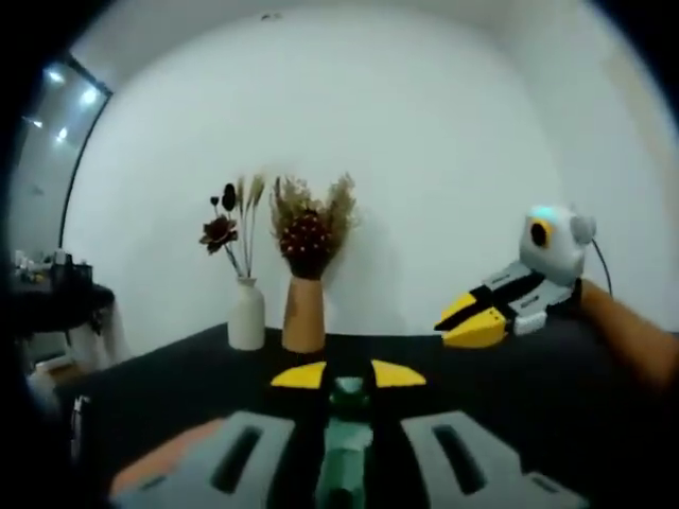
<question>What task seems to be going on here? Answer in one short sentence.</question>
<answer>Two grippers are being held over a table, but the exact task isn't clear.</answer>
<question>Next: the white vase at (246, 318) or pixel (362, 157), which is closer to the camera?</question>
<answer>The white vase at (246, 318)</answer>
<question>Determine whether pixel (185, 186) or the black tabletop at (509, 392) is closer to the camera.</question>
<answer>The black tabletop at (509, 392)</answer>
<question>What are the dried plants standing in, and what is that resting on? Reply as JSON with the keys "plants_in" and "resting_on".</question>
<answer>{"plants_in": "two vases", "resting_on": "black tabletop"}</answer>
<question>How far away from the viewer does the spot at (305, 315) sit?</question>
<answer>38.4 centimeters</answer>
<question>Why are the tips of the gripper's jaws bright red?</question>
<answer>They aren't red; they're yellow.</answer>
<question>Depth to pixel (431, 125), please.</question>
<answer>55.6 centimeters</answer>
